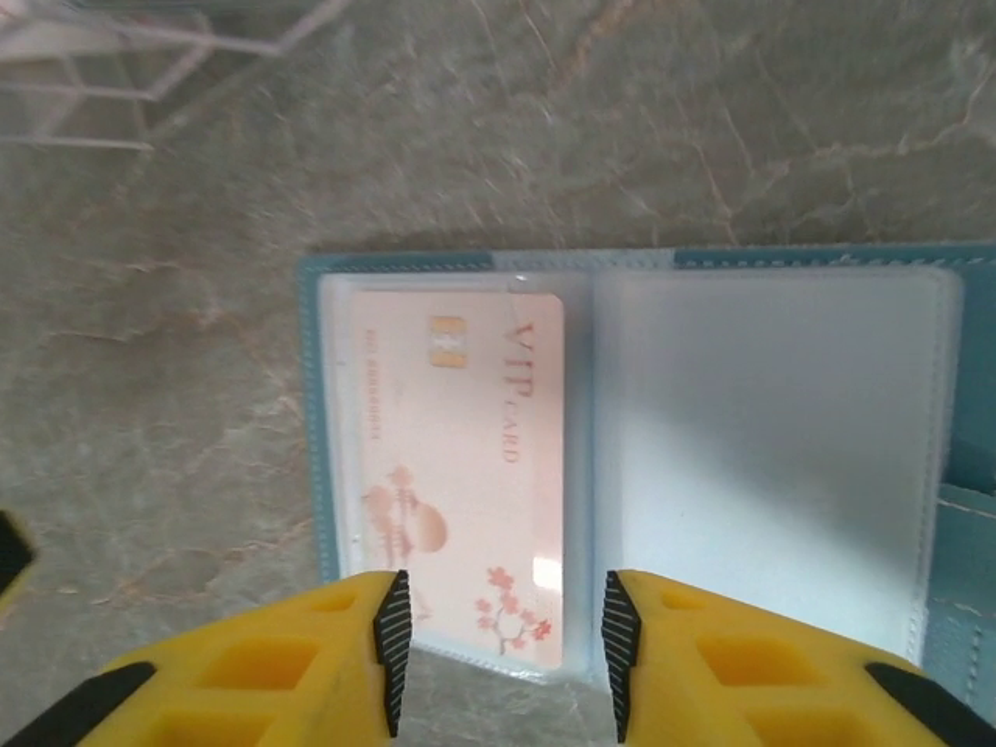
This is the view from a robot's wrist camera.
<question>Splitting the image down the middle and listing items per half, on which half's list, right or left, does the card holder at (755, 416) appear?</question>
<answer>right</answer>
<question>Does a leftward nudge carry the card holder at (755, 416) toward the centre or away from the centre of the image?</question>
<answer>toward the centre</answer>
